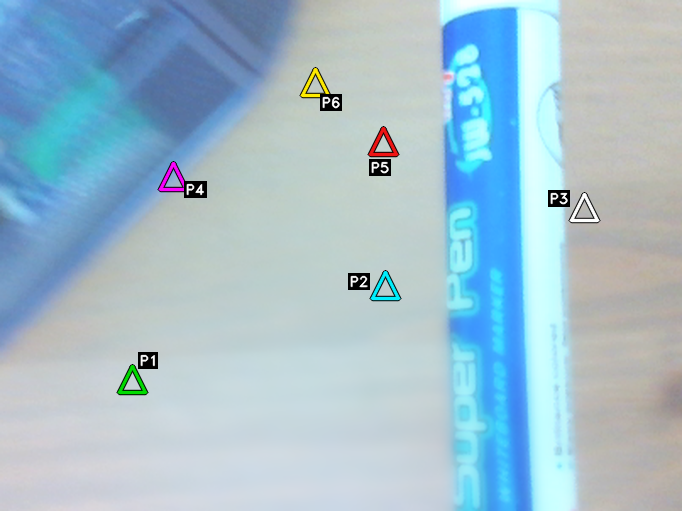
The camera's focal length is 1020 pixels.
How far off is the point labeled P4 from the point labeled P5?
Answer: distance from the point labeled P5 to the point labeled P4 is roughly 5.6 centimetres
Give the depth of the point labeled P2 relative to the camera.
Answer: Seen from the camera, the point labeled P2 lies at a depth of 26.0 centimetres.
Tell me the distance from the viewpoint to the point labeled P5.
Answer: From where the picture was taken, the point labeled P5 is about 25.9 centimetres away.
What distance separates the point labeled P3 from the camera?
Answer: From where the picture was taken, the point labeled P3 is about 25.1 centimetres away.
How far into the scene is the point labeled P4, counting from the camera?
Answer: The estimated depth of the point labeled P4 from the camera is 26.6 centimetres.
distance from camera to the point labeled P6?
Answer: The camera is separated from the point labeled P6 by 26.2 centimetres.
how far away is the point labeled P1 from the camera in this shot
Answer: The z-distance from the camera to the point labeled P1 is 27.3 centimetres.
